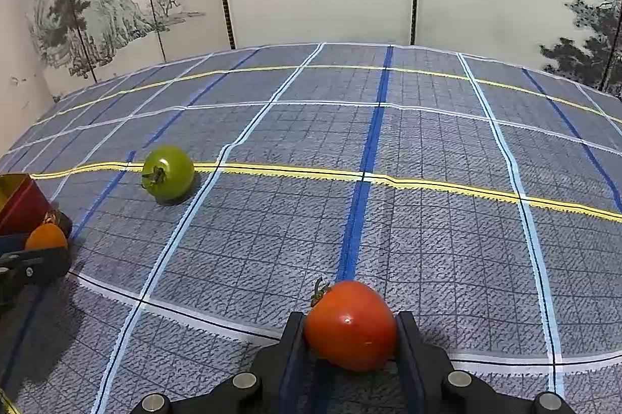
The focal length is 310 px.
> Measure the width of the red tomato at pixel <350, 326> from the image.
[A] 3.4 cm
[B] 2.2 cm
[A] 3.4 cm
